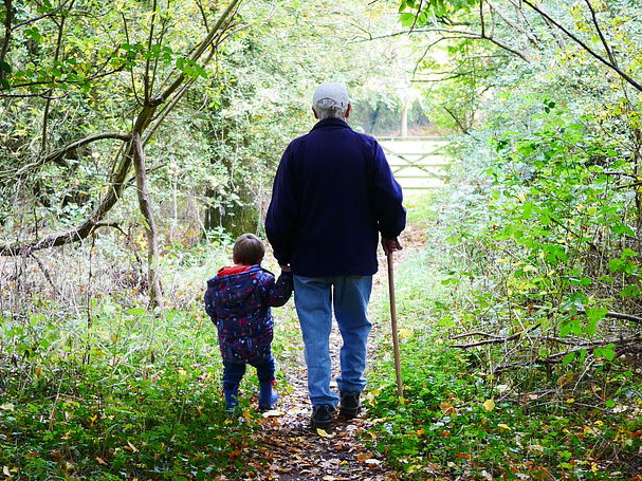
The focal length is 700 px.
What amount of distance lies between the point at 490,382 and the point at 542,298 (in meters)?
0.86

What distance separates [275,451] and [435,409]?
3.69 ft

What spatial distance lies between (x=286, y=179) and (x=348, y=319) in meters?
1.08

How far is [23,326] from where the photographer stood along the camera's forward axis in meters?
4.74

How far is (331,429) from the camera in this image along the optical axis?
4711mm

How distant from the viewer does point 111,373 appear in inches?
192

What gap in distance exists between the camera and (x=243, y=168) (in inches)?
509

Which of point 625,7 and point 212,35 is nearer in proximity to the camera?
point 212,35

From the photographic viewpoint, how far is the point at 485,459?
355 centimetres

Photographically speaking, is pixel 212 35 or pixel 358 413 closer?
pixel 358 413

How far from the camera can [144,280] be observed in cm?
723

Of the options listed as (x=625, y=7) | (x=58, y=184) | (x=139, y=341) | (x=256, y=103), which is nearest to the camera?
(x=139, y=341)

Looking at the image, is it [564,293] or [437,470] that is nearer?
[437,470]

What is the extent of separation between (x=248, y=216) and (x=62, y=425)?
32.5 feet

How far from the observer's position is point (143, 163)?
6496mm

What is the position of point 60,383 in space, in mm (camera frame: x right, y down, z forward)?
(-1552, 852, 4152)

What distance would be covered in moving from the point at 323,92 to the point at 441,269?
6043 mm

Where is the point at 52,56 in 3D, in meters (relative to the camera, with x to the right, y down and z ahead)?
(-3.07, -2.10, 7.96)

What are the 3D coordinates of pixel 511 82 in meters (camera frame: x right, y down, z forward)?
(2.76, -2.28, 10.06)

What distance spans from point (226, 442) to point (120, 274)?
10.2ft

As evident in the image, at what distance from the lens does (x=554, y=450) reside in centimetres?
363

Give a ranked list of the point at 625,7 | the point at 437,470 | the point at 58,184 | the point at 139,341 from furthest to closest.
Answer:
the point at 625,7, the point at 58,184, the point at 139,341, the point at 437,470

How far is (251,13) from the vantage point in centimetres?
838
